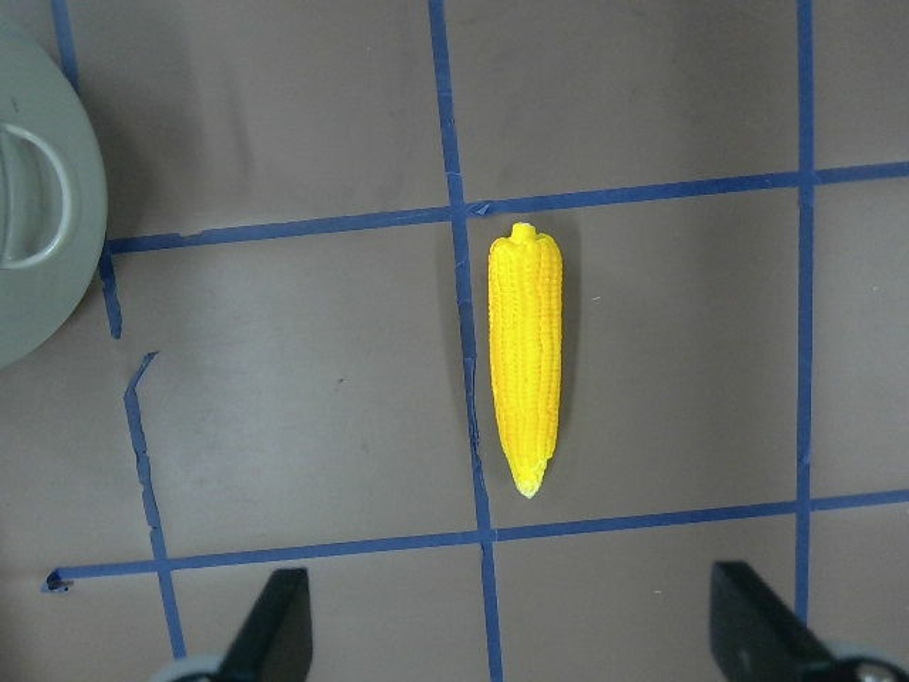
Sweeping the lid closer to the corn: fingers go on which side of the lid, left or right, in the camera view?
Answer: Left
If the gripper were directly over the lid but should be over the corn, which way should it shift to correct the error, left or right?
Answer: Right
